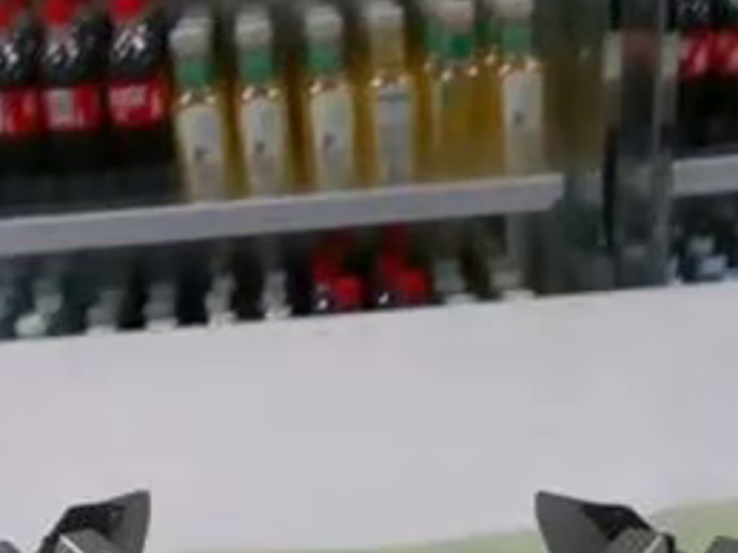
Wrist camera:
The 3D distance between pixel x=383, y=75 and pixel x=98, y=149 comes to 32.8cm.
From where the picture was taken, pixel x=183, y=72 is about 101.9cm away.
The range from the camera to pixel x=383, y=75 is 104.6cm.
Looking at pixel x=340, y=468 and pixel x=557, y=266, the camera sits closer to pixel x=340, y=468.
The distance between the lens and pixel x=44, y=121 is 101.5cm.
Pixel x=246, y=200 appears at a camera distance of 106.0cm.
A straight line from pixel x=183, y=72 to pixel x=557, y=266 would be 48.9cm long.
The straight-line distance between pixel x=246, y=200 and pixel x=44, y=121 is 24.1cm.
